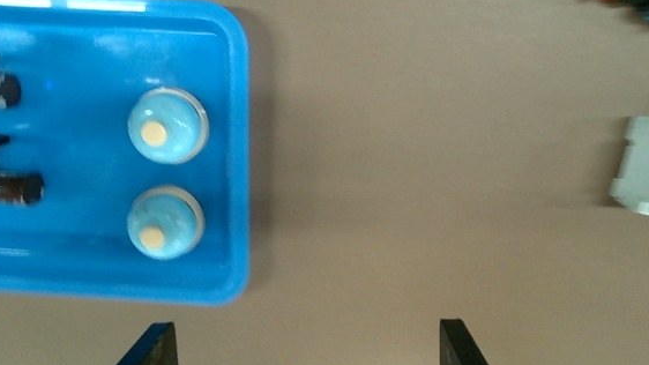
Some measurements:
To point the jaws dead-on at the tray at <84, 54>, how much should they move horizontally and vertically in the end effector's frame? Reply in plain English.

To center the tray at <84, 54> on the tool axis, the gripper moves 200 mm left and 128 mm up.

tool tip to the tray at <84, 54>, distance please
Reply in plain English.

From the fingertips, the distance to the tray at <84, 54> comes to 330 mm.

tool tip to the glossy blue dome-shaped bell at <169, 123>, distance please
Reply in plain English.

From the fingertips, the distance to the glossy blue dome-shaped bell at <169, 123> comes to 242 mm.

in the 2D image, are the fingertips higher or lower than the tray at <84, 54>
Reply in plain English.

The fingertips are lower in the 2D image.

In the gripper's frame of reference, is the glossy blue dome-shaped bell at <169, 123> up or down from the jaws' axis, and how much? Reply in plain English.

The gripper's vertical error to the glossy blue dome-shaped bell at <169, 123>, expressed in its own frame, is 71 mm up.

